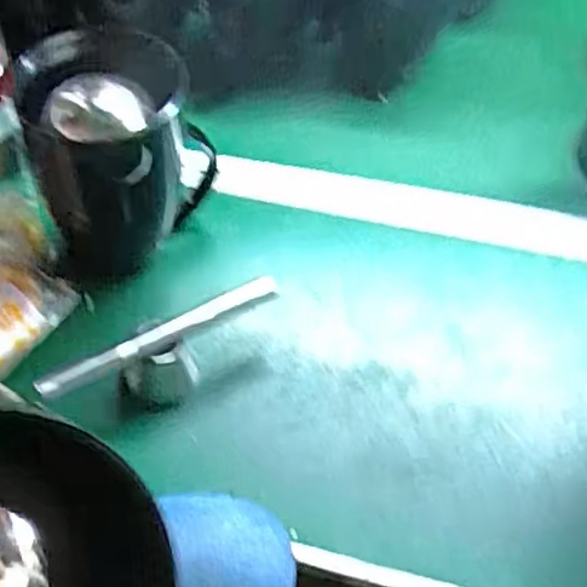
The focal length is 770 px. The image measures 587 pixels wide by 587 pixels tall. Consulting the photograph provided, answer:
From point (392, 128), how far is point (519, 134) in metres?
0.13

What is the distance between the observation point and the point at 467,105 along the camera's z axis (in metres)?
0.88

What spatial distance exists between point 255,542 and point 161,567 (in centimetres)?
24.7

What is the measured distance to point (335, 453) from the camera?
0.61m

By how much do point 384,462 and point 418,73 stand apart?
448 mm

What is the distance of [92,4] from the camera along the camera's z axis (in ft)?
2.87

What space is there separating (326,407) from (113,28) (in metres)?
0.56

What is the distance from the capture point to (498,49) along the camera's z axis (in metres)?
0.88

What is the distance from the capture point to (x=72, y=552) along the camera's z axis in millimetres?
227

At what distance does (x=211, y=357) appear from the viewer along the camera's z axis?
2.152 ft

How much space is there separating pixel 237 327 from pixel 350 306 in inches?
4.05

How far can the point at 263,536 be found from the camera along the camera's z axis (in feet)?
1.55

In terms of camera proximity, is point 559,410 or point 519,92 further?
point 519,92

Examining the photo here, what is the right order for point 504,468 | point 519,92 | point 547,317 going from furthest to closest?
1. point 519,92
2. point 547,317
3. point 504,468

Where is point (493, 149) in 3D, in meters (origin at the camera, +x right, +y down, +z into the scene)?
(0.205, -0.150, 0.884)

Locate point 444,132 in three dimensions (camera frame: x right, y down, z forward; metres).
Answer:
(0.155, -0.169, 0.880)

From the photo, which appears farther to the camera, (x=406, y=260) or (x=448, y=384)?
(x=406, y=260)

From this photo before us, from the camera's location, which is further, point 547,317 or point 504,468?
point 547,317

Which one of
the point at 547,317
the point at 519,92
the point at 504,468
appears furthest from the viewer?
the point at 519,92

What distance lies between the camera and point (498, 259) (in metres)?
0.76

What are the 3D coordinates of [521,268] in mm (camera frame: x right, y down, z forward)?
(201, -21, 754)

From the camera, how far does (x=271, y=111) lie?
837 millimetres

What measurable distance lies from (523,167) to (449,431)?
35.4 centimetres
